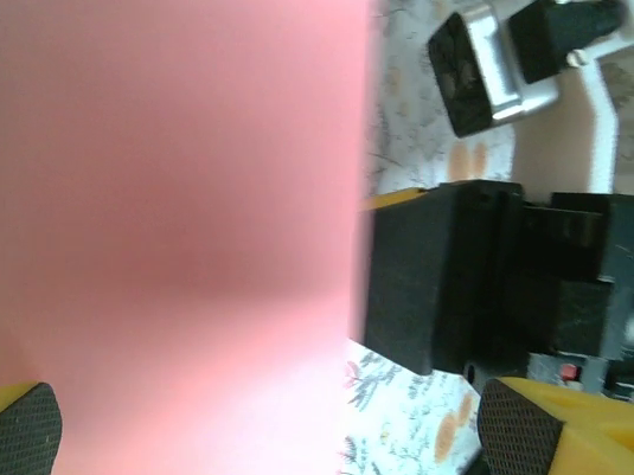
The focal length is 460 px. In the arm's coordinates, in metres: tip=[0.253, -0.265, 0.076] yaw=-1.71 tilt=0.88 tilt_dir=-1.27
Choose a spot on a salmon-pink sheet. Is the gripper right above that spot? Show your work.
Salmon-pink sheet: pixel (164, 273)
Spot straight below the gripper: (119, 338)
Offset right in the image ≈ 0.015 m
Offset up in the image ≈ 0.017 m
Image right, in the arm's axes = (cos(yaw), sin(yaw)) = (cos(-1.71), sin(-1.71)) = (-0.139, -0.990)
Image up, in the arm's axes = (-sin(yaw), cos(yaw)) = (0.990, -0.139)
Move = offset right * image right + offset up * image up = 0.015 * (-0.139, -0.990) + 0.017 * (0.990, -0.139) = (0.015, -0.017) m
Goal = tip + move = (0.253, -0.265) + (0.015, -0.017) = (0.268, -0.282) m
Length of the move = sqrt(0.015^2 + (-0.017)^2) = 0.023 m
Lined up (within 0.02 m)? 0.023 >= 0.02, so no
